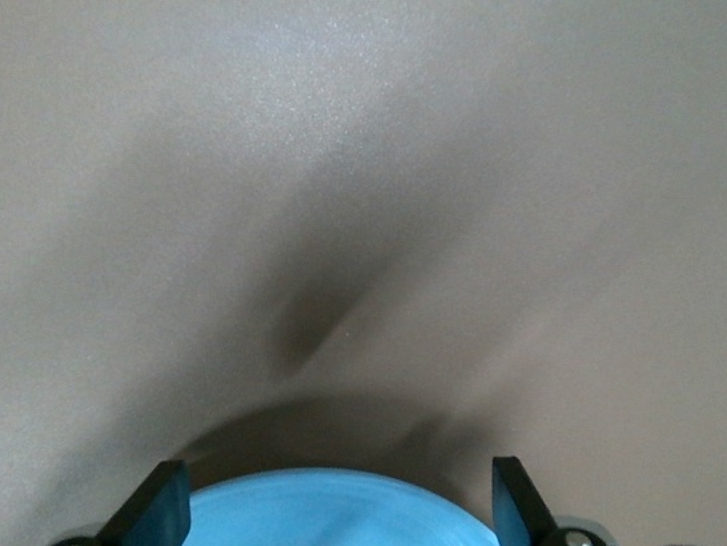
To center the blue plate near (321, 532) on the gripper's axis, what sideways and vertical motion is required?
It's 10 mm left and 42 mm down.

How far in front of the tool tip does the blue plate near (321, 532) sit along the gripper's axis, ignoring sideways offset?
That'd be 30 mm.

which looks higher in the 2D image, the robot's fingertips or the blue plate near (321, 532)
The robot's fingertips are higher in the 2D image.

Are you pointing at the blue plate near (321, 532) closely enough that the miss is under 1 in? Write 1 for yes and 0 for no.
0

